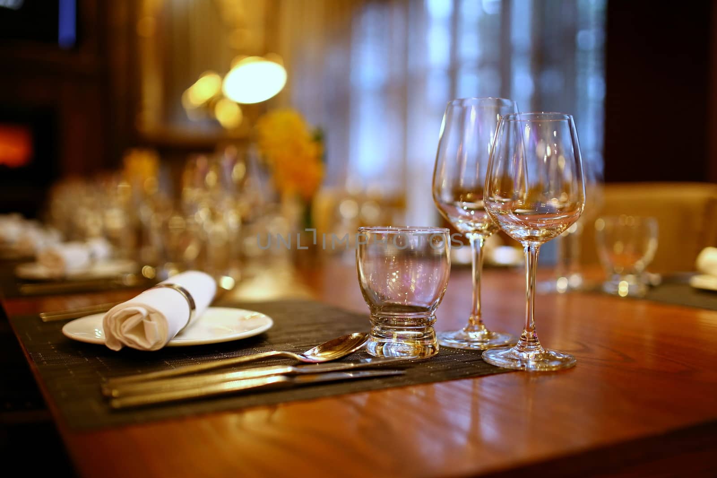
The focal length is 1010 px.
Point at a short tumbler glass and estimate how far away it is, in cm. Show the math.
Position in the image: (402, 287)
Edges: (402, 356), (403, 228)
Apparent size = √((403 − 402)² + (356 − 228)²) = 128 px
Actual size ≈ 10.0 cm
Distance = focal length × actual size ÷ apparent size = 1010 × 10.0 ÷ 128 = 78.9 cm
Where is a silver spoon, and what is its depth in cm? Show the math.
Position in the image: (306, 356)
Edges: (106, 384), (364, 343)
Apparent size = √((364 − 106)² + (384 − 343)²) = 261 px
Actual size ≈ 20.1 cm
Distance = focal length × actual size ÷ apparent size = 1010 × 20.1 ÷ 261 = 77.8 cm
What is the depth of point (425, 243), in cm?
78.3
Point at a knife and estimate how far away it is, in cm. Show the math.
Position in the image: (235, 376)
Edges: (102, 391), (405, 359)
Apparent size = √((405 − 102)² + (391 − 359)²) = 305 px
Actual size ≈ 20.8 cm
Distance = focal length × actual size ÷ apparent size = 1010 × 20.8 ÷ 305 = 68.9 cm
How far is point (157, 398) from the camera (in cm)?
65.8
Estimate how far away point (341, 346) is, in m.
0.79
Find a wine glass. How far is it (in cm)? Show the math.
Position in the image: (534, 210)
Edges: (528, 369), (538, 113)
Apparent size = √((538 − 528)² + (369 − 113)²) = 256 px
Actual size ≈ 19.4 cm
Distance = focal length × actual size ÷ apparent size = 1010 × 19.4 ÷ 256 = 76.5 cm
